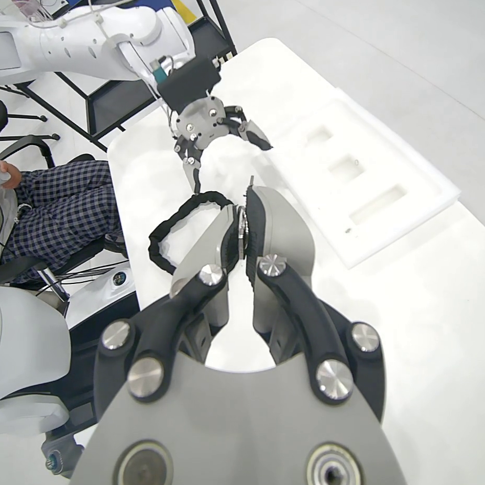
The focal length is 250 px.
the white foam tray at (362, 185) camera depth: 42 cm
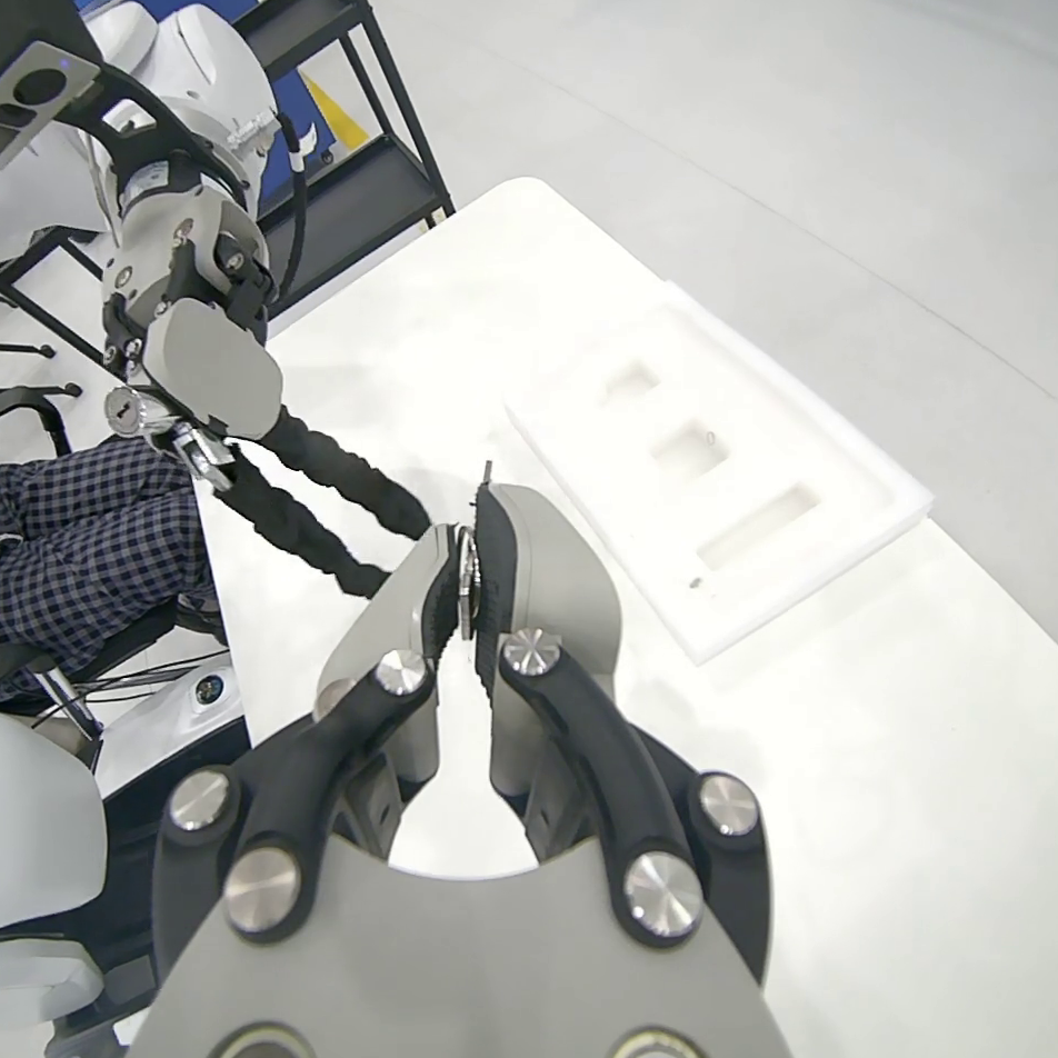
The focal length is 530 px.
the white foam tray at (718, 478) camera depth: 43 cm
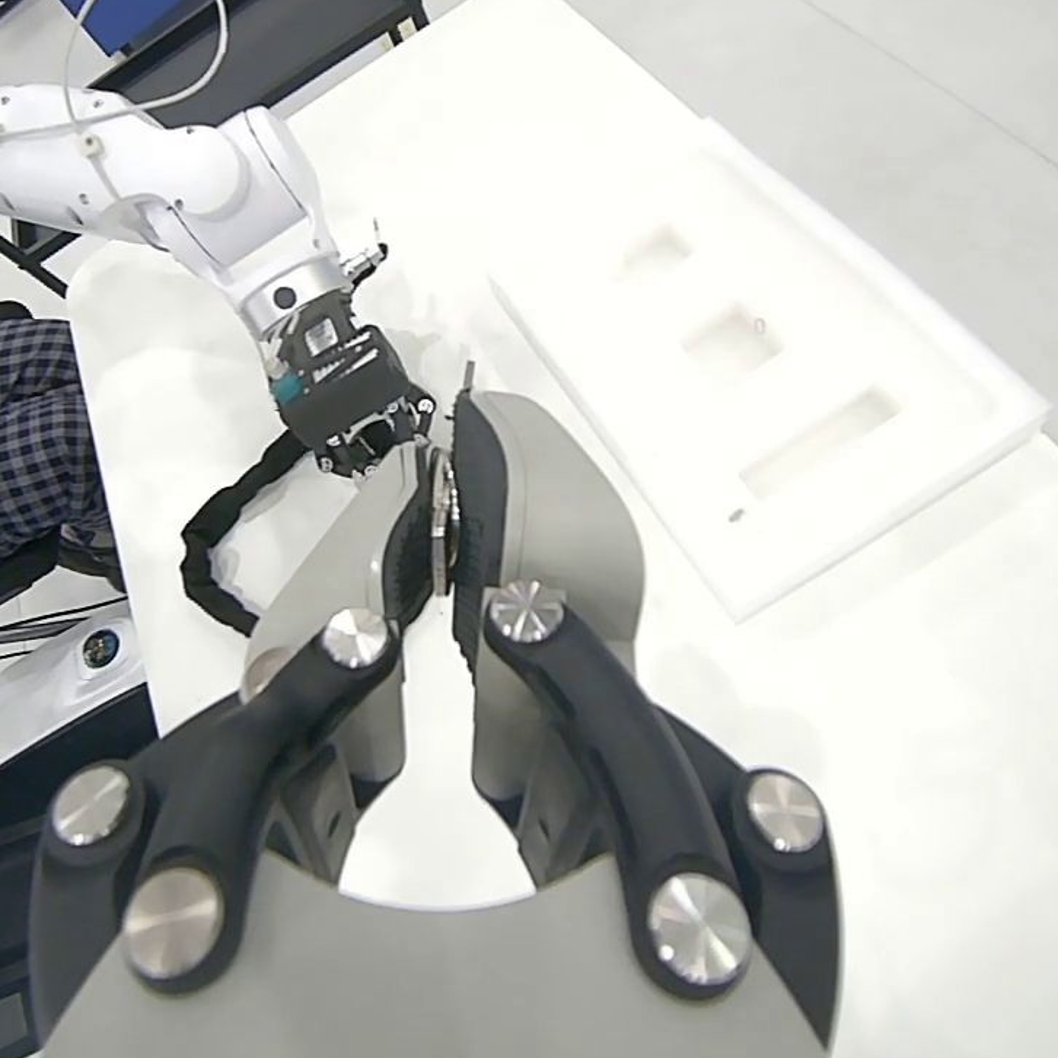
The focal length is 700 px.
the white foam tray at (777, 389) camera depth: 42 cm
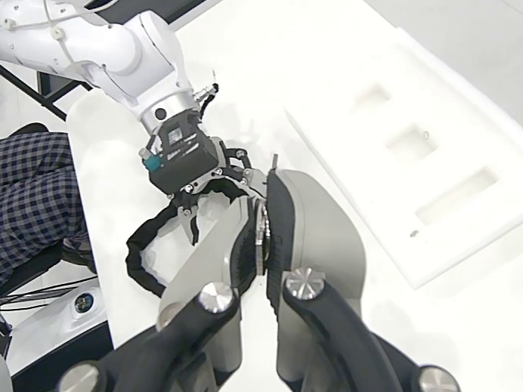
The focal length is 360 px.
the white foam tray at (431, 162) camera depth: 43 cm
